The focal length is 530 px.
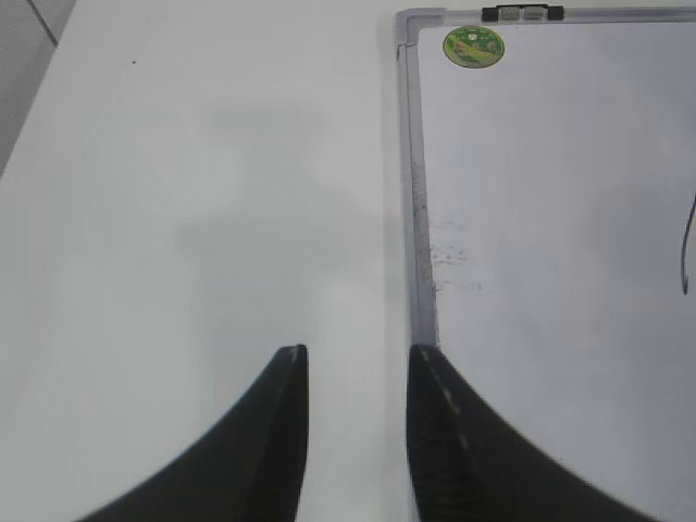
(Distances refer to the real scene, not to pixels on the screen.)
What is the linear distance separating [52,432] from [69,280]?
0.110 m

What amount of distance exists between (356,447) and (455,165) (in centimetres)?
23.4

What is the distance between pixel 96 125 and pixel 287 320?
0.848ft

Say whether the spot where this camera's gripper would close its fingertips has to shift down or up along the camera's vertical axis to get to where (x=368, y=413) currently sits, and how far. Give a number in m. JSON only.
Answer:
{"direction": "down", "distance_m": 0.075}

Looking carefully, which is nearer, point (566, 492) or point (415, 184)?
point (566, 492)

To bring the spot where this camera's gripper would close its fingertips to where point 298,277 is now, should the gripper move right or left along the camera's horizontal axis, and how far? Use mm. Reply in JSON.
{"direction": "left", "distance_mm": 39}

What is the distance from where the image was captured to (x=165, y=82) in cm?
50.2

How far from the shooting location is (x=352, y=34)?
531mm

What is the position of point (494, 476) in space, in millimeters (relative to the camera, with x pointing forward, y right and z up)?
(70, 19, -31)

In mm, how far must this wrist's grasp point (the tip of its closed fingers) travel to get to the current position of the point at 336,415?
238

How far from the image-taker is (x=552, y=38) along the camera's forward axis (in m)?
0.514

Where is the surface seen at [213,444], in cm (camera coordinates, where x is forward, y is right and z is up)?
(7.8, -2.0, -2.9)

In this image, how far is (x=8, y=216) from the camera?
0.427 m

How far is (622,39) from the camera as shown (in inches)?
20.11

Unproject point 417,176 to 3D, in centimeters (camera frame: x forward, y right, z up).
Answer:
(43.7, 5.6, 5.4)

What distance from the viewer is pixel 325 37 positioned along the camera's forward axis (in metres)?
0.531

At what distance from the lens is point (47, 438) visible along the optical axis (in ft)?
1.118

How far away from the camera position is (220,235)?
41.6 cm

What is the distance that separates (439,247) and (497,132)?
0.127m

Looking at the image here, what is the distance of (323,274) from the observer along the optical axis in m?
0.397

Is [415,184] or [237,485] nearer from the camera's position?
[237,485]

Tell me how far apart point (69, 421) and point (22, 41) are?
45.8 cm

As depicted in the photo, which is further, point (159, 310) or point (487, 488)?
point (159, 310)

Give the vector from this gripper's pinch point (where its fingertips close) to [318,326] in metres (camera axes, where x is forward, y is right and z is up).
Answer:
(0.256, -0.024, -0.024)

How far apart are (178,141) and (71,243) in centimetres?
12.1

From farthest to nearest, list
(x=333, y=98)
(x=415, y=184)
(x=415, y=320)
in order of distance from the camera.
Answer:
(x=333, y=98) > (x=415, y=184) > (x=415, y=320)

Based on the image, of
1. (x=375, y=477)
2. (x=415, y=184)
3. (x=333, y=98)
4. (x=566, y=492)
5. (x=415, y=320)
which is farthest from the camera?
(x=333, y=98)
